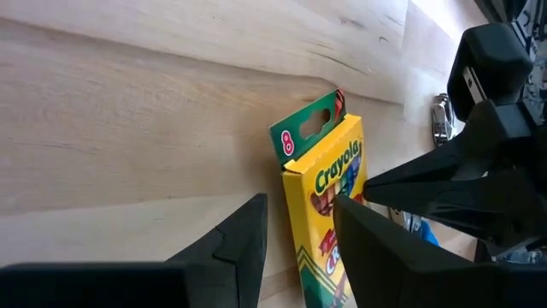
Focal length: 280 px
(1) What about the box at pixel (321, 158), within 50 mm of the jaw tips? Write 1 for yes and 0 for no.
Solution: 1
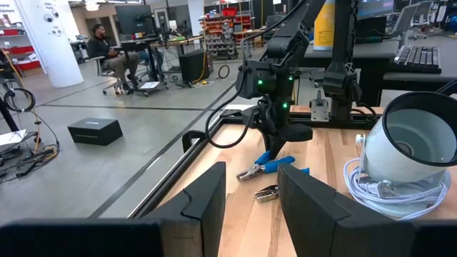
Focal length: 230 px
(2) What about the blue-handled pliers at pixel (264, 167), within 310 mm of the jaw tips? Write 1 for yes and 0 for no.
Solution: 0
